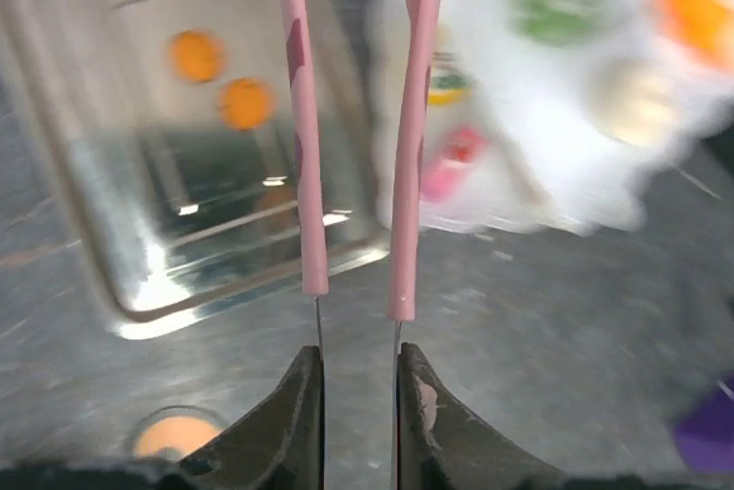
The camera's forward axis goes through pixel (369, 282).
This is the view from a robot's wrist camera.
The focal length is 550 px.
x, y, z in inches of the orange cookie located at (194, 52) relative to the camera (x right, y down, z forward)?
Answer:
(-5.6, -7.4, 17.6)
